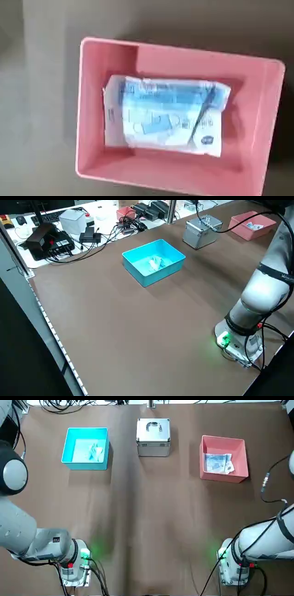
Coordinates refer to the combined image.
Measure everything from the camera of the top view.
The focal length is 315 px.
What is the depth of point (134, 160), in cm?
61.7
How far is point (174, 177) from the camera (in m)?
0.57
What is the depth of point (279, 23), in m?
0.56
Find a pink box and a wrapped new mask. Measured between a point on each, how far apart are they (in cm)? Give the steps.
Pink box: at (178, 181), depth ≈ 55.8 cm
Wrapped new mask: at (163, 114), depth ≈ 58.6 cm
Offset in the image plane ≈ 12.1 cm
Depth offset = 58.6 - 55.8 = 2.8 cm
Total distance = √(offset in the image plane² + depth offset²) = √(12.1² + 2.8²) = 12.4 cm
